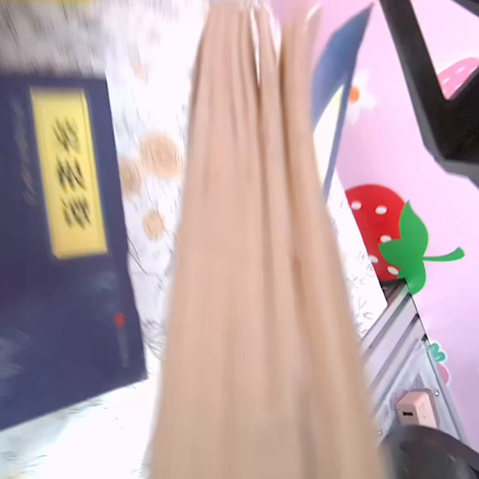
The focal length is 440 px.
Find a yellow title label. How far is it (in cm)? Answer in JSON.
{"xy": [61, 108], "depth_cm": 28.9}
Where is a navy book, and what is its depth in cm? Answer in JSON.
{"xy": [0, 313], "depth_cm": 23.9}
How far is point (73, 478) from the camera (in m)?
0.252
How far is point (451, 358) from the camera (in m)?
0.600
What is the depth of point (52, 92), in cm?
28.8
